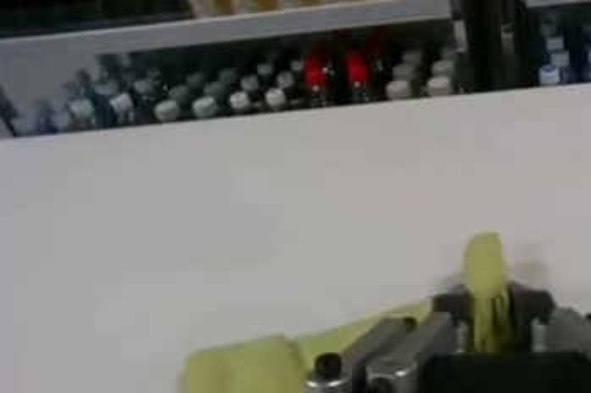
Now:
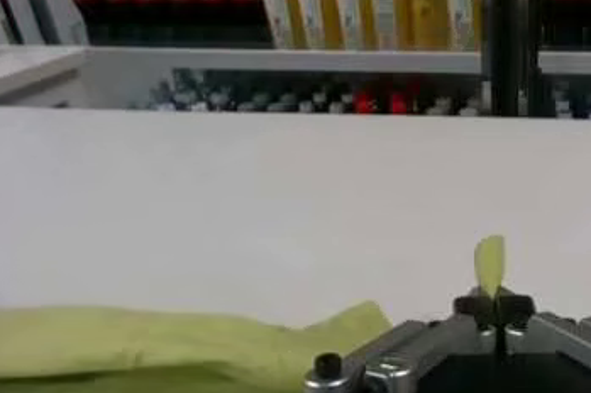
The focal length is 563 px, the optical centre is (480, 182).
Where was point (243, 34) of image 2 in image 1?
[151, 3]
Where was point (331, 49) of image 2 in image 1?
[262, 10]
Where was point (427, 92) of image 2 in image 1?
[391, 46]
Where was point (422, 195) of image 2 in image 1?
[370, 257]
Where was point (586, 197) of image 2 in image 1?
out of view
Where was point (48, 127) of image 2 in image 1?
out of view
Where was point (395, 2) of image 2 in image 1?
out of view
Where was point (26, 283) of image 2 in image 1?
out of view
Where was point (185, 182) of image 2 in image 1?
out of view
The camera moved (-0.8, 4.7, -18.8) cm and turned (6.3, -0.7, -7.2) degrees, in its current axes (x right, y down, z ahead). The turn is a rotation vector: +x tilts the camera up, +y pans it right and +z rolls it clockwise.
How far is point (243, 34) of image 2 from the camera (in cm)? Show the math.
Same point in image 1: (151, 3)
Lens distortion: small
Corrected for the turn = (151, 3) rotated by (-6.3, 0.7, 7.2) degrees = (191, 33)
Shift in x = 191 - 243 = -52 px
Pixels from centre = 191 - 480 = -289 px
Depth = (focal length · move right - pixels from centre · move ahead) / shift = (563 · (-0.8) - (-289) · (-18.8)) / (-52) = (-450.4 - 5433.2) / (-52) = -5883.6 / (-52) = 113.1 cm
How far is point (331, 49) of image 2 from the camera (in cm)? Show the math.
Same point in image 1: (262, 10)
Lens distortion: small
Corrected for the turn = (262, 10) rotated by (-6.3, 0.7, 7.2) degrees = (295, 52)
Shift in x = 295 - 331 = -36 px
Pixels from centre = 295 - 480 = -185 px
Depth = (focal length · move right - pixels from centre · move ahead) / shift = (563 · (-0.8) - (-185) · (-18.8)) / (-36) = (-450.4 - 3478) / (-36) = -3928.4 / (-36) = 109.1 cm
